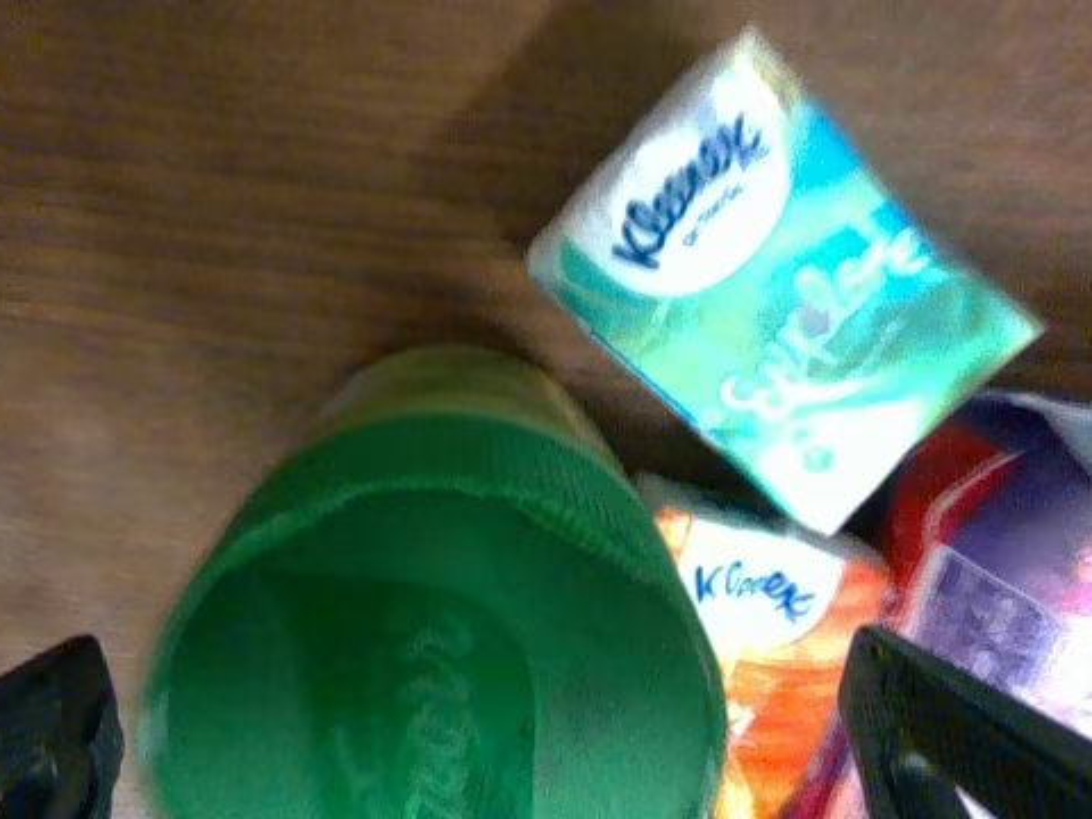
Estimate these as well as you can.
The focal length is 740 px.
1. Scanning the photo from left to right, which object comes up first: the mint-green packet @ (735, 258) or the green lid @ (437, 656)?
the green lid
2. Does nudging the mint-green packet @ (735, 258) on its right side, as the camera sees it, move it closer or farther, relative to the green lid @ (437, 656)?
closer
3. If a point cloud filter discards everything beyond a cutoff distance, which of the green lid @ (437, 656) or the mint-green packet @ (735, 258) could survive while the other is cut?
the green lid
